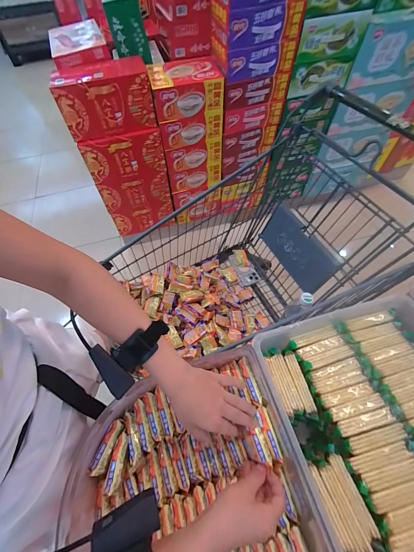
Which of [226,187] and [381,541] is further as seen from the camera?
[226,187]

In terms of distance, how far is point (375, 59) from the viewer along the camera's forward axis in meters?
0.966

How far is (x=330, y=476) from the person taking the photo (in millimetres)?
378

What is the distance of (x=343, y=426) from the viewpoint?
0.403m

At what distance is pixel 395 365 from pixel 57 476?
530mm

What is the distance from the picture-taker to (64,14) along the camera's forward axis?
3.935ft

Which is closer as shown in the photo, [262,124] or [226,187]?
[262,124]

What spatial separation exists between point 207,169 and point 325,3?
2.339 ft

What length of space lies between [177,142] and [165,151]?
6.6 cm

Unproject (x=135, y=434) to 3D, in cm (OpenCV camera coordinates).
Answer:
(-11.3, 24.2, 40.9)

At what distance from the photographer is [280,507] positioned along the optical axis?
0.353 metres

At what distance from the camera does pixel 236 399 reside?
1.300ft

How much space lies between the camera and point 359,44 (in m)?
0.913

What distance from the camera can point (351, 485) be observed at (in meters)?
0.375

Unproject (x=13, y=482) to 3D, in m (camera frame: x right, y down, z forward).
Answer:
(-0.217, 0.227, 0.292)

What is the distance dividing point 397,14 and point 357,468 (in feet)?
4.864

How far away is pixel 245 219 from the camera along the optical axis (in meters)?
0.953

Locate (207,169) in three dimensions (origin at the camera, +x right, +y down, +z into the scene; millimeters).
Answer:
(-2, -554, 1228)

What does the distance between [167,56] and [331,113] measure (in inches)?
31.94

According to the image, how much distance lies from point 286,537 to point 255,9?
1.287m

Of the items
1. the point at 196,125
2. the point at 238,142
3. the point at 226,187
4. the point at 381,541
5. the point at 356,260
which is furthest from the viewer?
the point at 226,187

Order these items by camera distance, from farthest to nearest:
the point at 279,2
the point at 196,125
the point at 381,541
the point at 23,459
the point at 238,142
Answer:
the point at 238,142
the point at 196,125
the point at 279,2
the point at 381,541
the point at 23,459

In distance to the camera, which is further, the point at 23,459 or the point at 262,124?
the point at 262,124
